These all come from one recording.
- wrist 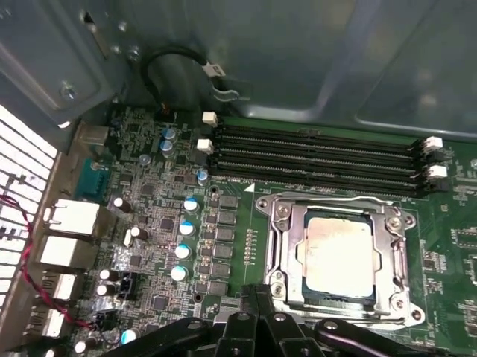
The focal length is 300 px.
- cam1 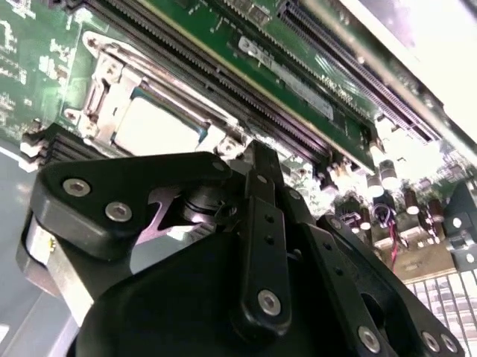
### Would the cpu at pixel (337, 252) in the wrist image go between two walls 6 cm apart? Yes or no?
yes

